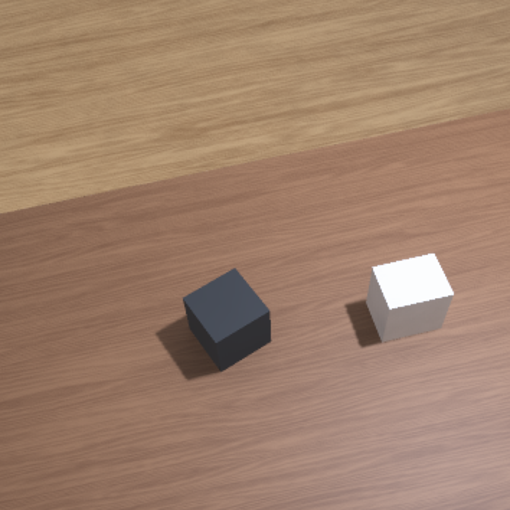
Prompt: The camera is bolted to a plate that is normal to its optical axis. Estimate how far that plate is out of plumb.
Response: Around 54 deg.

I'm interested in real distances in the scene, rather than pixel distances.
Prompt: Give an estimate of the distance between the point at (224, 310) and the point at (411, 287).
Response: Around 0.16 m.

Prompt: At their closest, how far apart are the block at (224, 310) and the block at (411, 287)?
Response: Around 0.10 m.

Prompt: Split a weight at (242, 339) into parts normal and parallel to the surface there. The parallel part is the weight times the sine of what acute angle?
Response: Around 90 deg.

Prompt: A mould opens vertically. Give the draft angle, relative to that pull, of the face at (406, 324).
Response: Around 0 deg.

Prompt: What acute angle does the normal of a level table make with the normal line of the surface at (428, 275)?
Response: Around 0 deg.

